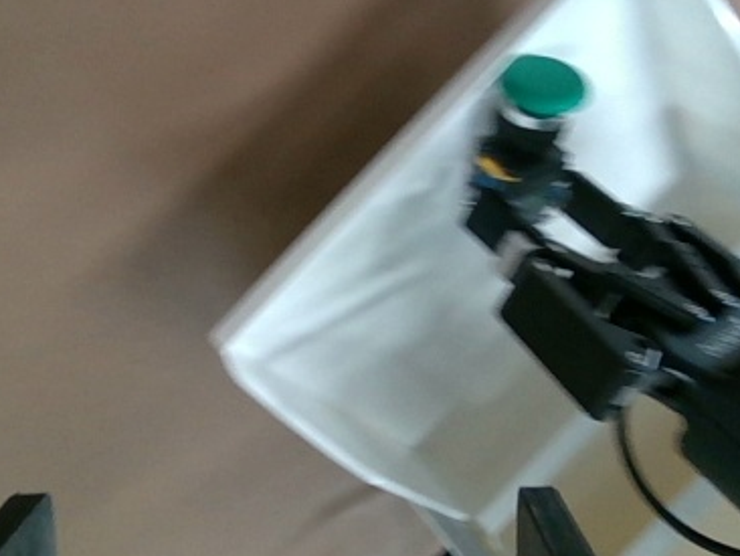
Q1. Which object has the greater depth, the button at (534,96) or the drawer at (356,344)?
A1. drawer

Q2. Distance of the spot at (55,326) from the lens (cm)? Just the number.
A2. 38

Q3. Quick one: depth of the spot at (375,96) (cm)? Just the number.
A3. 40

